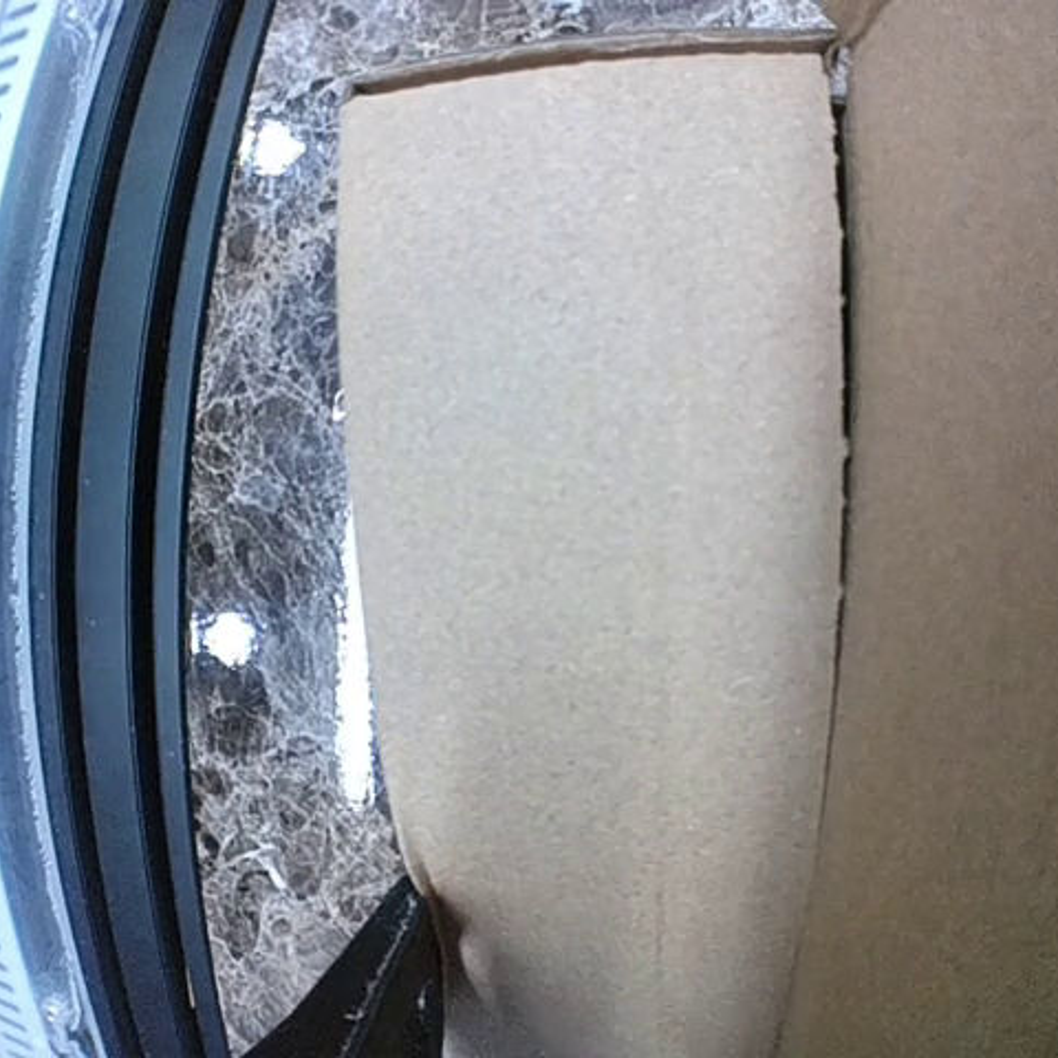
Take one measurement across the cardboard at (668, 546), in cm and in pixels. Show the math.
Real size ≈ 4.9 cm
Edges: (361, 553), (839, 543)
Apparent size = √((839 − 361)² + (553 − 543)²) = 478 px
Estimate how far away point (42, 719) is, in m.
0.182
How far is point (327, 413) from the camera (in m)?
0.177
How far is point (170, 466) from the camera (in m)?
0.178
